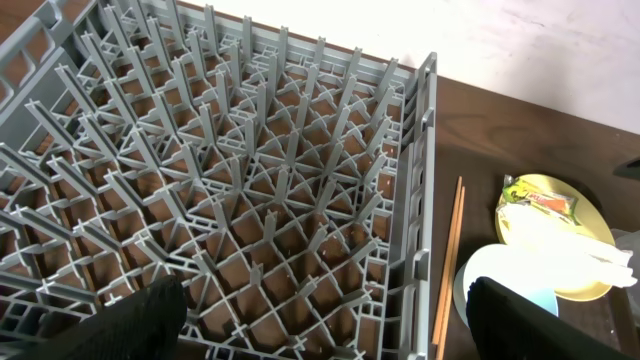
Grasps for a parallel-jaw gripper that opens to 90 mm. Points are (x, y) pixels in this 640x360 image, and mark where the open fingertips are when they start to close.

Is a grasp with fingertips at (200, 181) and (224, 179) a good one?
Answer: No

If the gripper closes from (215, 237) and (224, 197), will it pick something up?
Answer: Yes

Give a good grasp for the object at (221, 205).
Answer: [[205, 217], [237, 219]]

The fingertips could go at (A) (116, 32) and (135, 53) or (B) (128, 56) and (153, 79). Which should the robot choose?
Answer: B

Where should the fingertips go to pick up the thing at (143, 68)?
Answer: [[120, 67], [159, 68]]

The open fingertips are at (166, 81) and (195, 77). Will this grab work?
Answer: Yes

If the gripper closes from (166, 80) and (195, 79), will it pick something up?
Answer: Yes

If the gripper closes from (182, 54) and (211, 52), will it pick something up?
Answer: Yes

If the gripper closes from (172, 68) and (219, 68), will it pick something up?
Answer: No

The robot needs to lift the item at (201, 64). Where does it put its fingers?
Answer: [[184, 54], [210, 53]]

